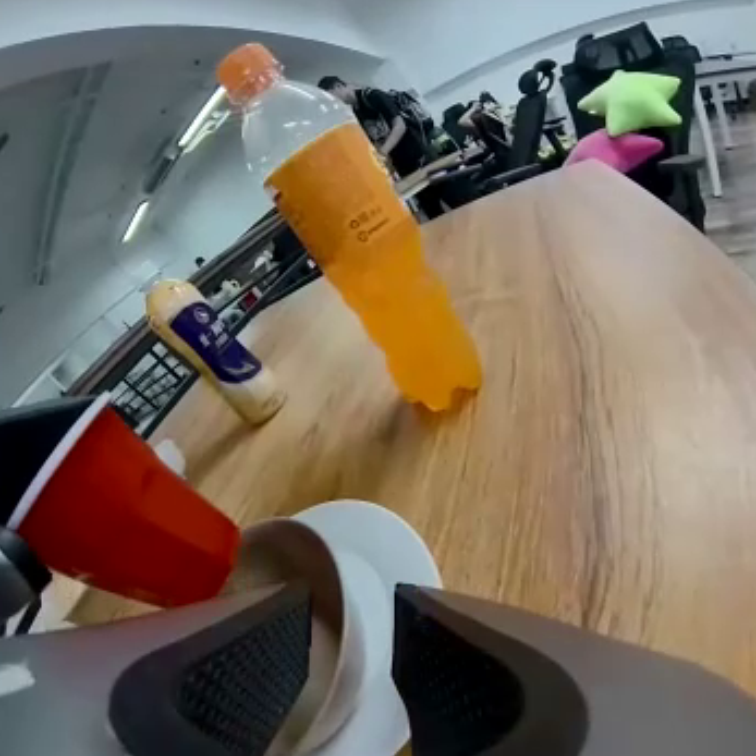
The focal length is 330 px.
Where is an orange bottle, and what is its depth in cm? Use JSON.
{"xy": [323, 177], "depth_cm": 13.0}
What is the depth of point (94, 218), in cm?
391.6
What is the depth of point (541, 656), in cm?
6.3
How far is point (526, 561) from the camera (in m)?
0.129
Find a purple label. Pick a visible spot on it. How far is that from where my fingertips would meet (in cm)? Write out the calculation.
Where the fingertips would meet: at (331, 582), depth: about 10.7 cm
Purple label: at (199, 323), depth: about 31.9 cm
Ahead = object depth - fingertip depth = 31.9 - 10.7 = 21.2 cm
Right of the fingertips: about -15.4 cm
Down from the fingertips: about -16.2 cm
Distance = sqrt(ahead^2 + right^2 + down^2) = sqrt(21.2^2 + (-15.4)^2 + (-16.2)^2) = 30.8 cm
